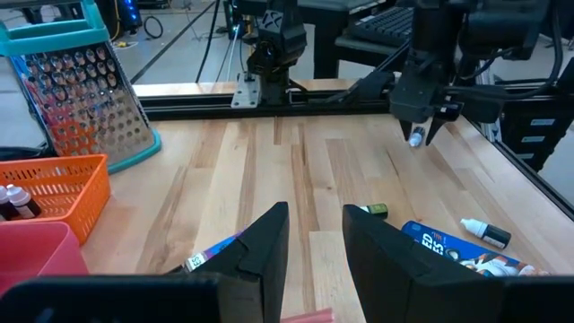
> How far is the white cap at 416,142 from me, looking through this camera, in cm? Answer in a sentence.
The range from the camera to the white cap at 416,142 is 46.5 cm.
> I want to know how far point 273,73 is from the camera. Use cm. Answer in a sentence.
From the lens, point 273,73 is about 51.6 cm away.
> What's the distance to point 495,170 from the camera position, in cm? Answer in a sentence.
Looking through the camera, point 495,170 is about 42.7 cm away.
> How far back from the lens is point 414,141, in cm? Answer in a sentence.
The distance from the camera to point 414,141 is 46.5 cm.
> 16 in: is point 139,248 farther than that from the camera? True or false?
False
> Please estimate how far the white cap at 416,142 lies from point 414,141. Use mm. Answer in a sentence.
From the white cap at 416,142 to point 414,141 it is 4 mm.
